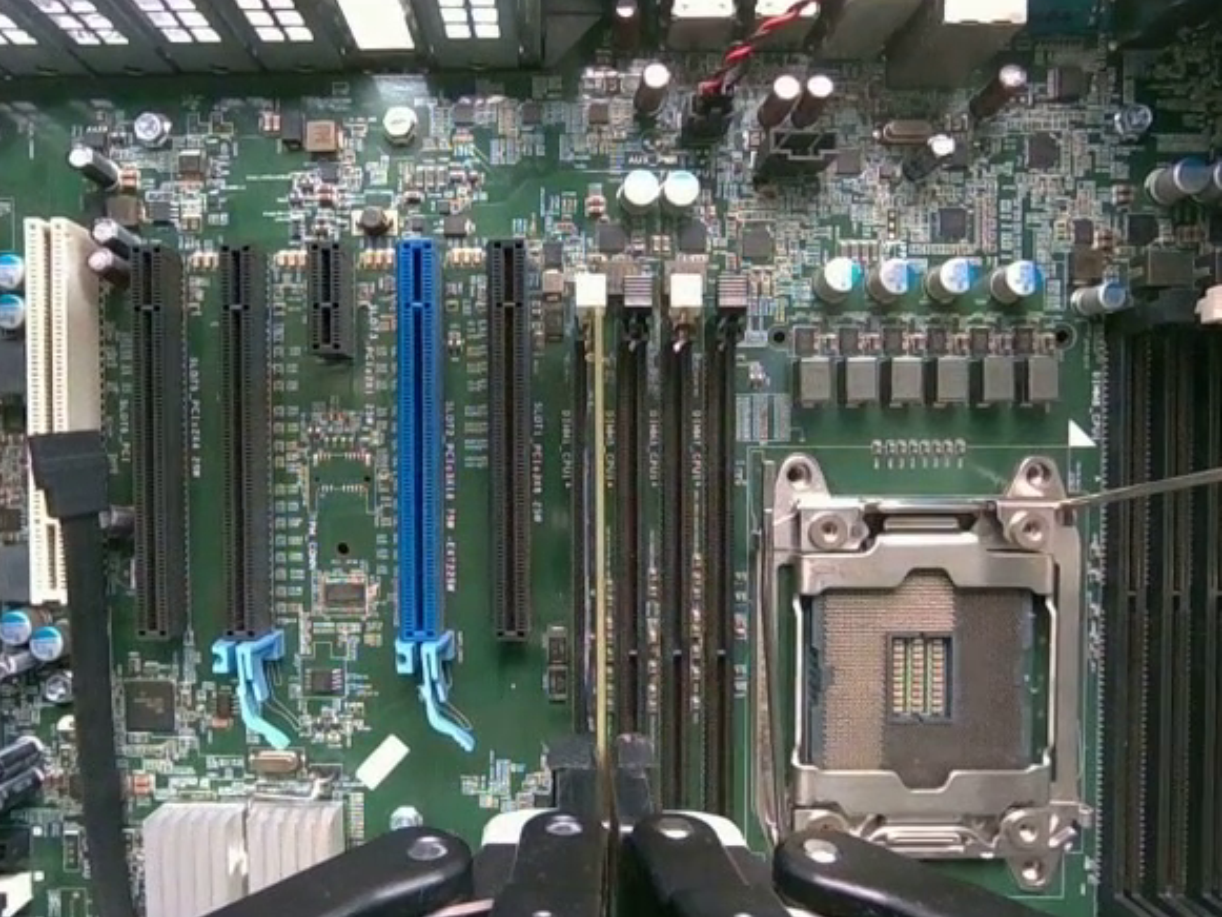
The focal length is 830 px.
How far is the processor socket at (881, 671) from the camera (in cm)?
19.6
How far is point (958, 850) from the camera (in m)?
0.19
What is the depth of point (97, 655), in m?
0.19
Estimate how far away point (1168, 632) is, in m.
0.19
